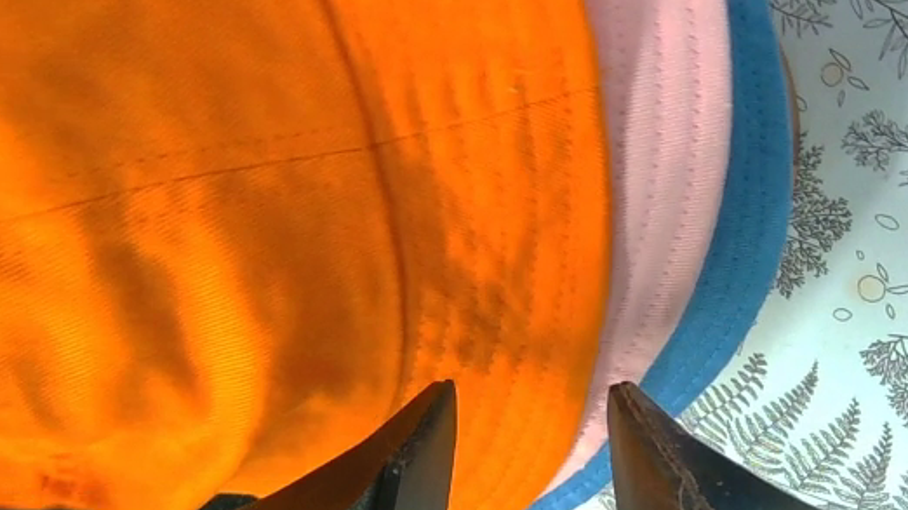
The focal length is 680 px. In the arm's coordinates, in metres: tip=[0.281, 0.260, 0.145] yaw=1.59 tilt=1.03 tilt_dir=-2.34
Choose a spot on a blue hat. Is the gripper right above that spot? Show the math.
Blue hat: at (754, 161)
Spot straight below the gripper: (597, 373)
Gap right in the image: about 0.017 m
Gap up in the image: about 0.050 m
Image right, in the arm's axes = (cos(yaw), sin(yaw)) = (cos(1.59), sin(1.59)) = (-0.019, 1.000)
Image up, in the arm's axes = (-sin(yaw), cos(yaw)) = (-1.000, -0.019)
Move = gap right * image right + gap up * image up = 0.017 * (-0.019, 1.000) + 0.050 * (-1.000, -0.019) = (-0.050, 0.016) m
New position = tip + move = (0.281, 0.260) + (-0.050, 0.016) = (0.231, 0.276) m
Length of the move = sqrt((-0.050)^2 + 0.016^2) = 0.052 m
Lined up (within 0.02 m)? 0.052 >= 0.02, so no
